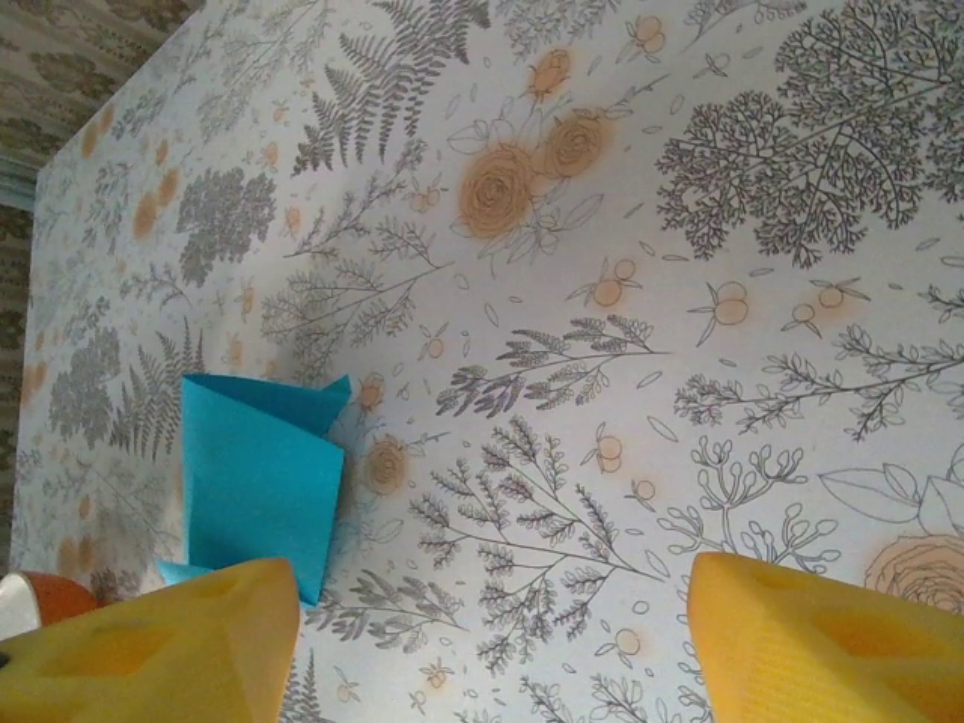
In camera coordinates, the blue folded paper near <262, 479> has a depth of 0.299 m.
